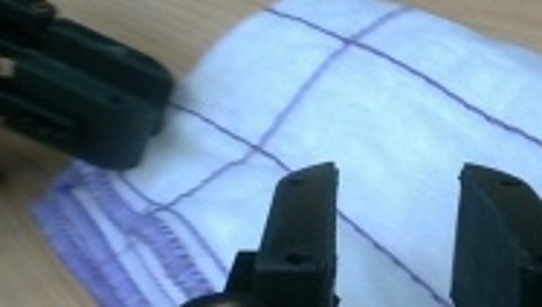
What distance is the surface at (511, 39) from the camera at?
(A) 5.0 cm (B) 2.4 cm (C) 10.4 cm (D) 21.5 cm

D

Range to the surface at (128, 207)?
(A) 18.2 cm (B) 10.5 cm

A

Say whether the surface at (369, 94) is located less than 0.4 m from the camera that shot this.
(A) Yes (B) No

A

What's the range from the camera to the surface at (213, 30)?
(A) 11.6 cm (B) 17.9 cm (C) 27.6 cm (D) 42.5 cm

C

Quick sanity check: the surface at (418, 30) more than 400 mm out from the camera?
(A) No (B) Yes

A

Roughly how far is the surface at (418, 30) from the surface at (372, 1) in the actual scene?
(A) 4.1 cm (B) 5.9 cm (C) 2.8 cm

C

